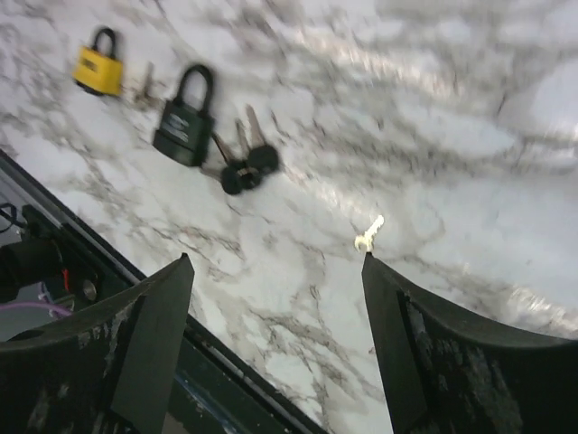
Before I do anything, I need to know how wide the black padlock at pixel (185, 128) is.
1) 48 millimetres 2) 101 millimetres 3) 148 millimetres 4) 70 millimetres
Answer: 1
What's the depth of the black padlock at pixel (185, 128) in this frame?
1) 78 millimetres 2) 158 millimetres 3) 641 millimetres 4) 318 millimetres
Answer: 4
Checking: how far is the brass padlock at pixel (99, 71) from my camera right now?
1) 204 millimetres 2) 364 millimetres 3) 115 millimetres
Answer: 2
